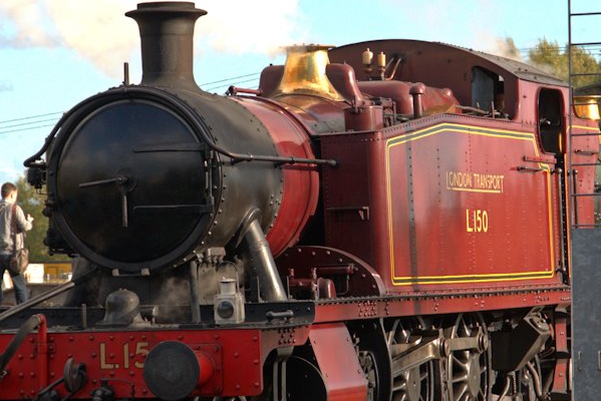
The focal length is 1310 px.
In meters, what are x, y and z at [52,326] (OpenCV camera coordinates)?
(-1.67, 0.85, 8.77)

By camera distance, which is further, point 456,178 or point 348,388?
point 456,178

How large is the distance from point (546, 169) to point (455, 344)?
2.02 meters

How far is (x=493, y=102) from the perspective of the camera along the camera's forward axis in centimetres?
1167

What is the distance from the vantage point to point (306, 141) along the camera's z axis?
31.9ft

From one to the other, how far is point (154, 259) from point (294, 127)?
1.62 meters

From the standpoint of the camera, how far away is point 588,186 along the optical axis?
12.6 meters

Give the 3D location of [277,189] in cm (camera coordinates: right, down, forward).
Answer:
(-16, -7, 916)

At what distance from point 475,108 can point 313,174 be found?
2212 mm

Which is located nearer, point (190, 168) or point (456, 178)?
point (190, 168)

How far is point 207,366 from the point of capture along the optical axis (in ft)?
25.5

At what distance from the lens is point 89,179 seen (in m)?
8.76

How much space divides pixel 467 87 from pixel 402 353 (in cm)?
261

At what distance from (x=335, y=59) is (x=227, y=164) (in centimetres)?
379

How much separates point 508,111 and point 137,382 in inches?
194

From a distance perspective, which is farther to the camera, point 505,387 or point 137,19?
point 505,387

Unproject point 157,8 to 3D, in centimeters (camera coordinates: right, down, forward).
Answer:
(-97, -130, 889)

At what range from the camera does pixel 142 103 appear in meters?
8.68

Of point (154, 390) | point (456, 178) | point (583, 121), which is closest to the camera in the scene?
point (154, 390)

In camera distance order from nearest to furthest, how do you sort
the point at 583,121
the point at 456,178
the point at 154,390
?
1. the point at 154,390
2. the point at 456,178
3. the point at 583,121

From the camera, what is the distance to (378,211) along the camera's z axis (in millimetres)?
9577

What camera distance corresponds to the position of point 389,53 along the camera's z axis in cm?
1179

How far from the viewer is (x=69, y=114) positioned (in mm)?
8860
